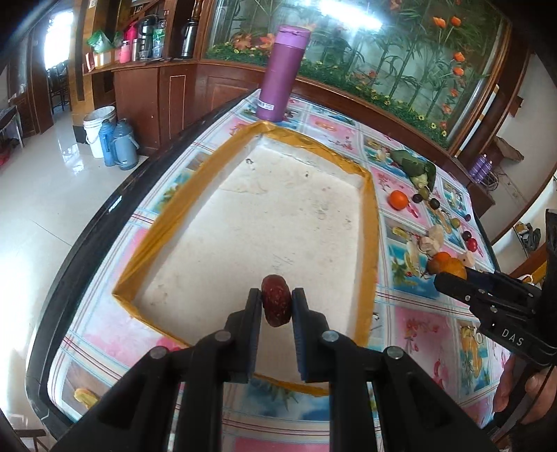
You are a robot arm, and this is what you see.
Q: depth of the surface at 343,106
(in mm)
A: Around 1029 mm
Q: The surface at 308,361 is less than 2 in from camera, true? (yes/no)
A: No
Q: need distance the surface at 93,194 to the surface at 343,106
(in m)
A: Around 1.687 m
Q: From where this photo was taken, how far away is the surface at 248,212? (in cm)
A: Around 23.1 cm
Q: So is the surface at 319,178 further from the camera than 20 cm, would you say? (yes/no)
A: Yes
